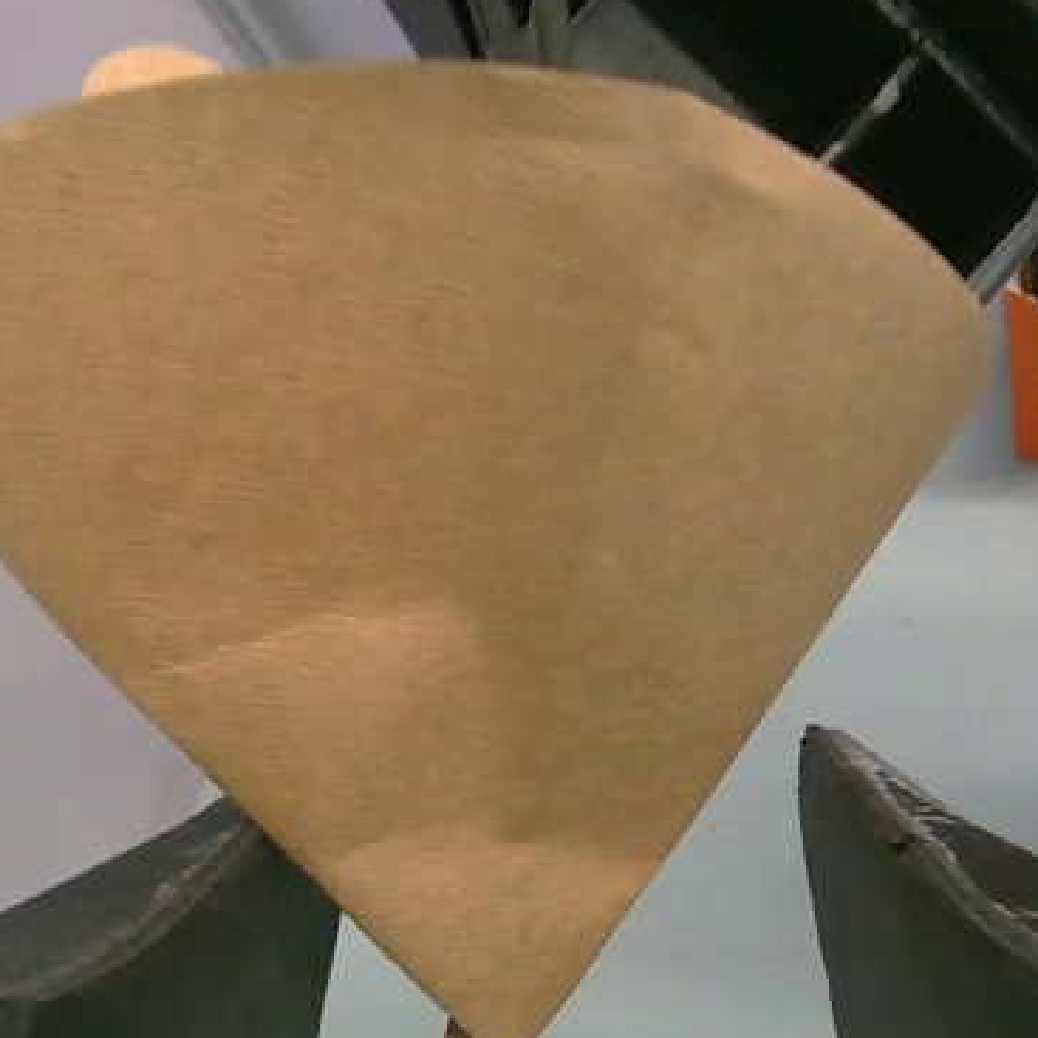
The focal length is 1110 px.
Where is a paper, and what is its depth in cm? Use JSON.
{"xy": [445, 425], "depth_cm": 10.7}
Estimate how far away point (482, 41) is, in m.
0.142
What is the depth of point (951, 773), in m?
0.525
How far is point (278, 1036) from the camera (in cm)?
11.5
